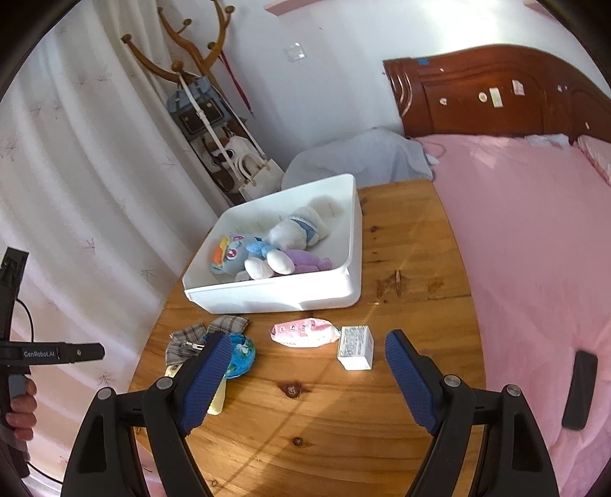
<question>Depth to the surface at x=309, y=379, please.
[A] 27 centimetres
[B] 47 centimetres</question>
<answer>[A] 27 centimetres</answer>
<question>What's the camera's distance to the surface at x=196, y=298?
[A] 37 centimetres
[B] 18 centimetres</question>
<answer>[A] 37 centimetres</answer>
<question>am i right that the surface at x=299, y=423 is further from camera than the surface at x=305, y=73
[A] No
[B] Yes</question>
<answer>[A] No</answer>
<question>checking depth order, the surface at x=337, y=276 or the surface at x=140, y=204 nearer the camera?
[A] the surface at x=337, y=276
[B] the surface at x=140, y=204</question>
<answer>[A] the surface at x=337, y=276</answer>
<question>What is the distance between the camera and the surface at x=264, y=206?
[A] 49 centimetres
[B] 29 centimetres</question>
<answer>[A] 49 centimetres</answer>
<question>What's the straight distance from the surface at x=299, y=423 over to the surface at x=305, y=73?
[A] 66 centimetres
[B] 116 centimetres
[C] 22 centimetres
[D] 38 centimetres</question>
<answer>[B] 116 centimetres</answer>
